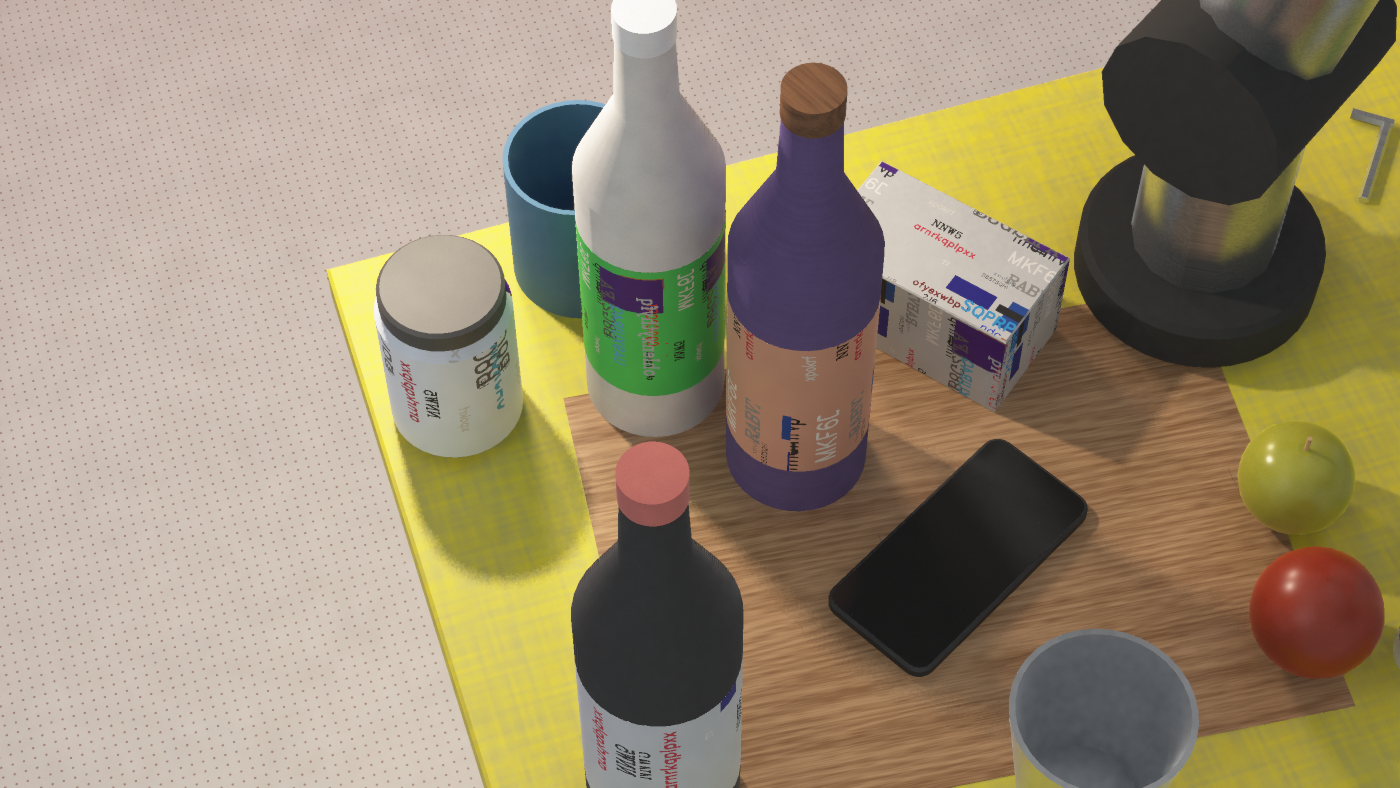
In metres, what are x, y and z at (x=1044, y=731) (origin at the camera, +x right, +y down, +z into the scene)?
(0.170, 0.167, 1.296)

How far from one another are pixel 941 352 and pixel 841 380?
13.2 cm

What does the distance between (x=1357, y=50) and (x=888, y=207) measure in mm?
265

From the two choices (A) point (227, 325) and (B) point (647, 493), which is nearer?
(B) point (647, 493)

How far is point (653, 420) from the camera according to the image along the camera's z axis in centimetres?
141.0

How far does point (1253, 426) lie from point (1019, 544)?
15.6cm

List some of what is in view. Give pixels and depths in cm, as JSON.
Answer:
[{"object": "phone", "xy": [957, 557], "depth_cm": 137.1}]

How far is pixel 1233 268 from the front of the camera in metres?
1.417

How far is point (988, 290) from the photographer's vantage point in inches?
54.91

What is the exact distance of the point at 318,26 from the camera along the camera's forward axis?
2628mm

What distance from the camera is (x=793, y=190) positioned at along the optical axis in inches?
47.53

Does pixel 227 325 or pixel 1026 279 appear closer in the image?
pixel 1026 279

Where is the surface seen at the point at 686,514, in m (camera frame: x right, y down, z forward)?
(-0.006, 0.049, 1.073)

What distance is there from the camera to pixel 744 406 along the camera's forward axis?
133.7cm

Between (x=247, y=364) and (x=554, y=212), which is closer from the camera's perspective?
(x=554, y=212)

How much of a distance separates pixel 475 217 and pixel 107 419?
15.55 inches

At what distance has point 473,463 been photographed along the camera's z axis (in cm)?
141.5

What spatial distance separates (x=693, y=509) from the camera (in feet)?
4.586
